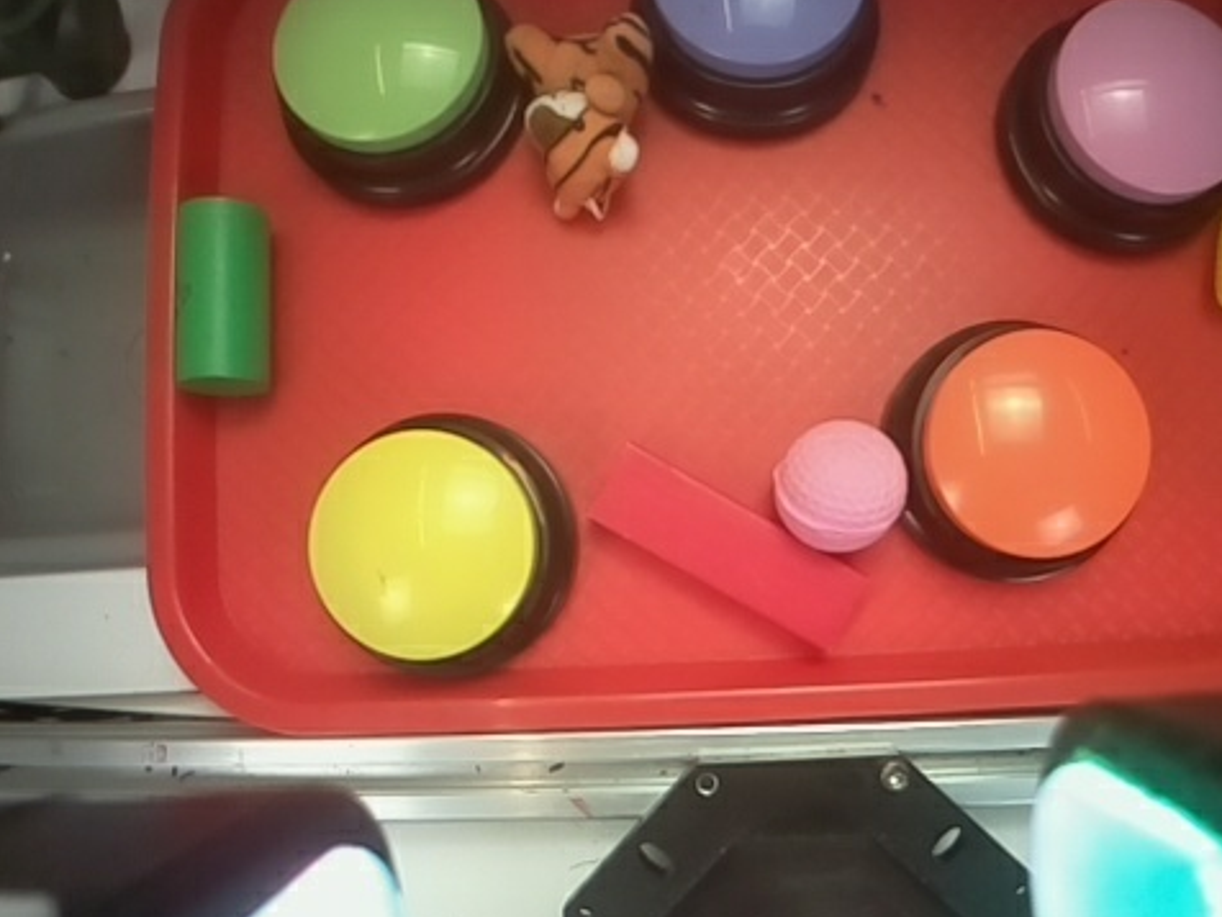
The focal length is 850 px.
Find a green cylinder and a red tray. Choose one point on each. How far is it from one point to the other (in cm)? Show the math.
Green cylinder: pixel (224, 299), depth ≈ 26.2 cm
Red tray: pixel (720, 674), depth ≈ 28.0 cm
Gap across the image ≈ 19.9 cm
Depth gap = 28.0 - 26.2 = 1.8 cm
Straight-line distance = √(gap across the image² + depth gap²) = √(19.9² + 1.8²) = 20.0 cm
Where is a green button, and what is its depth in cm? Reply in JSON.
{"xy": [381, 52], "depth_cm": 25.7}
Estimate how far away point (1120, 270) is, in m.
0.29
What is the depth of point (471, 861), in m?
0.28
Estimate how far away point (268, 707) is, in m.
0.27
